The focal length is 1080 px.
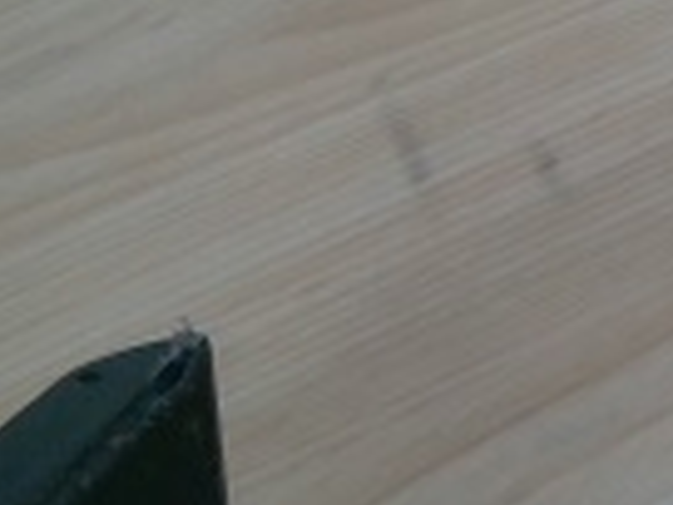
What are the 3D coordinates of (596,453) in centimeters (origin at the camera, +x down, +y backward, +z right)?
(2.9, -15.0, 3.7)

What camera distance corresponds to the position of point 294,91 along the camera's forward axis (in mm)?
217

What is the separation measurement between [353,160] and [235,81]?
0.124 ft

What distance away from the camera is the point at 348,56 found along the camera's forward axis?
21.8 cm

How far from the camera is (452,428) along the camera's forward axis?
0.531 feet

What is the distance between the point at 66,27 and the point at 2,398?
0.306ft

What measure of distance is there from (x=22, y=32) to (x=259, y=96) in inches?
2.72

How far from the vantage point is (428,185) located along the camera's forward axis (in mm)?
191

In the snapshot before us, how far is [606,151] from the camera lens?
18.1 centimetres

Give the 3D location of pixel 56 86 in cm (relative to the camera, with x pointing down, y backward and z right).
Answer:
(-3.4, -24.5, -5.6)

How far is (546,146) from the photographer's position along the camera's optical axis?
186 millimetres

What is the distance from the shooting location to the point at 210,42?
235 mm

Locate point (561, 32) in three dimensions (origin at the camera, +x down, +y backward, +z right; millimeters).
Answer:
(-41, -201, 43)

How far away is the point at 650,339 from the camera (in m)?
0.157

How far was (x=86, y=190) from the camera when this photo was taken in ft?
0.731

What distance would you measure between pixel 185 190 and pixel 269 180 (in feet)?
0.056

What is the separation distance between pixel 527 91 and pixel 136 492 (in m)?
0.131
